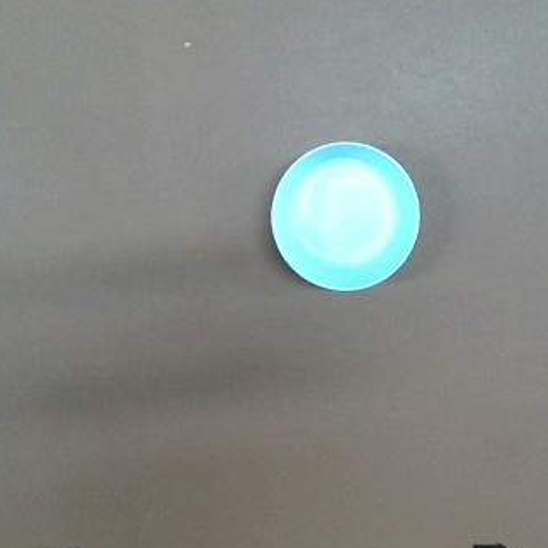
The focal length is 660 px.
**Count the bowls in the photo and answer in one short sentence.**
There is one bowl.

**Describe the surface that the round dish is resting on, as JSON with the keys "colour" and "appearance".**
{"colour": "grey-brown", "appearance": "plain and flat"}

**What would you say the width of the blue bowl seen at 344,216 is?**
12.5cm.

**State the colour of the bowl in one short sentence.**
The bowl is light blue.

